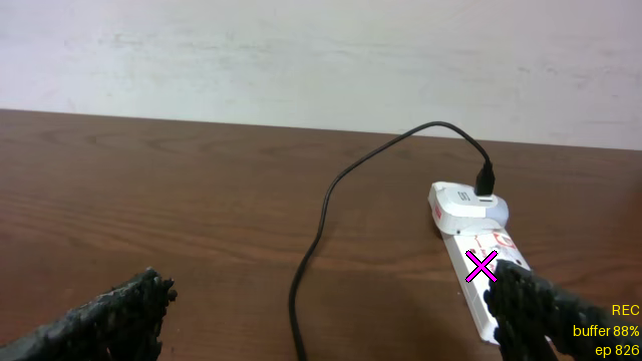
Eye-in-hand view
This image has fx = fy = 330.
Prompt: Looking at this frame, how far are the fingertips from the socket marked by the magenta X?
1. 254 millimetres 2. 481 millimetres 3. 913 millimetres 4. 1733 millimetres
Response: 1

